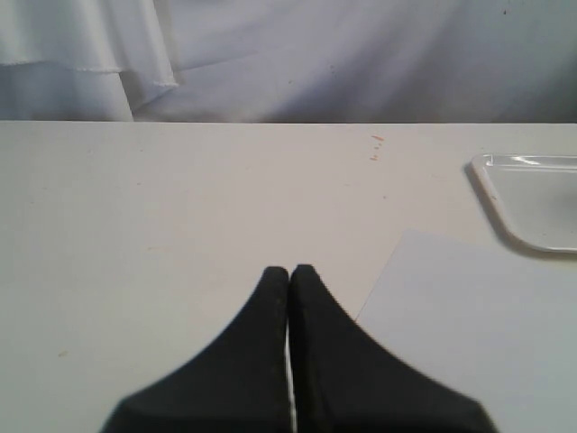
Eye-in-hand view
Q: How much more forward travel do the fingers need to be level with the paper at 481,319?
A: Still 7.6 inches.
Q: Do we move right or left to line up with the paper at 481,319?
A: I'd say right.
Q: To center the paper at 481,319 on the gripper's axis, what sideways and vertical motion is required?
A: It's 5.9 inches to the right and 5.5 inches down in the gripper's frame.
